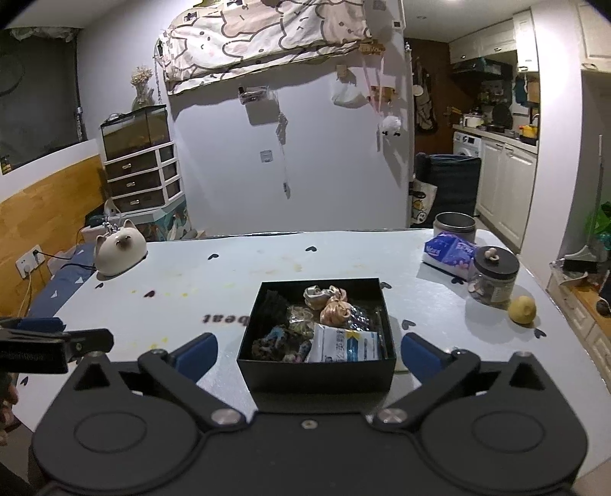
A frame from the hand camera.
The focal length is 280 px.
Prompt: Please report the distance between the lens and the spot at pixel (534, 265). Report lengths in millimeters.
Response: 1568

Prompt: What distance separates the cream cat-shaped ornament @ (118, 254) from the camera, in millimeters?
Response: 665

Prompt: The black rectangular cardboard box @ (317, 372) — depth, in millimeters?
Response: 331

Prompt: Which is nearer to the camera, would you say: the peach satin scrunchie @ (336, 310) or the spot at pixel (399, 270)?
Response: peach satin scrunchie @ (336, 310)

Prompt: Tell me the distance from the camera to the dark blue knitted scrunchie @ (272, 341). Report lengths in millimeters.
Response: 380

Prompt: What's the camera depth reading for the spot at pixel (274, 350), in millimeters?
Response: 363

Prompt: What's the extra depth of the spot at pixel (488, 201) beyond the silvery-beige satin scrunchie @ (315, 295), in millimeters?
Response: 1781

Prompt: Measured from the camera, is the spot at pixel (502, 183) farther than the yellow lemon @ (522, 310)? Reply YES or NO.
Response: YES

